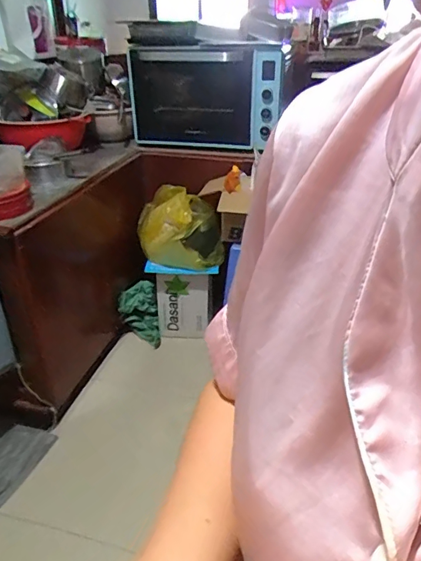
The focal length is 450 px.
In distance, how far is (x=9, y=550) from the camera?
4.314 ft

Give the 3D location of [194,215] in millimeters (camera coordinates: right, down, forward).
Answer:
(-61, -244, 1691)

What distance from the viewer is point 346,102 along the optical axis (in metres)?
0.216

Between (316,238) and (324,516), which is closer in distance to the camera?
(324,516)

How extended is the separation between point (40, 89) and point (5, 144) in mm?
246

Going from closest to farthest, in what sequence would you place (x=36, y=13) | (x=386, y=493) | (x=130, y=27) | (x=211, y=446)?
(x=386, y=493) < (x=211, y=446) < (x=130, y=27) < (x=36, y=13)

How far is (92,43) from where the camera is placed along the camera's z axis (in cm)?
199.1

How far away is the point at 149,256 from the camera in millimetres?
1784

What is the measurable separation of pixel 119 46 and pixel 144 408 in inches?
63.56

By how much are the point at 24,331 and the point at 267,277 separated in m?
1.560

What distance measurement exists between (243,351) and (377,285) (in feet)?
0.284

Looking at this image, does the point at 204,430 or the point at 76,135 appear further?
the point at 76,135

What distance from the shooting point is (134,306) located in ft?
6.562

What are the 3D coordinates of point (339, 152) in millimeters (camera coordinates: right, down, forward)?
(60, -59, 208)

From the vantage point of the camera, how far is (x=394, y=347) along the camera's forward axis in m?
0.181

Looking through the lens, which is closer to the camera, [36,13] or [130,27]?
[130,27]

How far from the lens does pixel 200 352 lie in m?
2.135

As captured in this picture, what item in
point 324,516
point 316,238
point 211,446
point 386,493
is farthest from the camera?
point 211,446

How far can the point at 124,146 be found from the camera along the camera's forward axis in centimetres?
183.5

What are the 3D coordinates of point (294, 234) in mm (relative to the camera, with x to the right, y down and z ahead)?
(41, -22, 220)

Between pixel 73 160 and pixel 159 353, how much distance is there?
0.906m

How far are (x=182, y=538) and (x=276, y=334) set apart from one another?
12.2cm

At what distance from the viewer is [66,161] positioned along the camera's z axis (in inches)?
58.33
